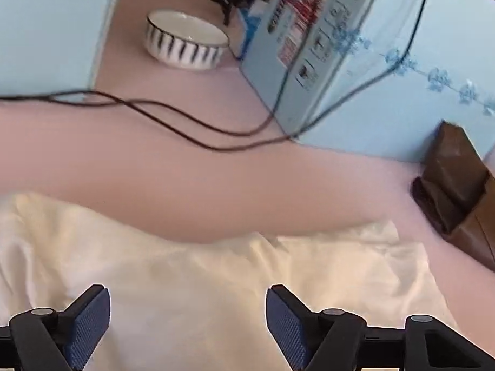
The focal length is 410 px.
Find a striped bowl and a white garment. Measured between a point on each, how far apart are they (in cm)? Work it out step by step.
Striped bowl: pixel (187, 39), depth ≈ 46.1 cm
White garment: pixel (190, 271), depth ≈ 22.1 cm
Offset in the image plane ≈ 23.0 cm
Depth offset = 46.1 - 22.1 = 24.0 cm
Distance = √(offset in the image plane² + depth offset²) = √(23.0² + 24.0²) = 33.2 cm
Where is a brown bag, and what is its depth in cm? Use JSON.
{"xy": [482, 212], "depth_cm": 41.7}
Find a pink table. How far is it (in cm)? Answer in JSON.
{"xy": [27, 158], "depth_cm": 30.8}
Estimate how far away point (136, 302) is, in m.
0.21
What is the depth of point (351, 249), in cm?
30.3
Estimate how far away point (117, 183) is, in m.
0.32
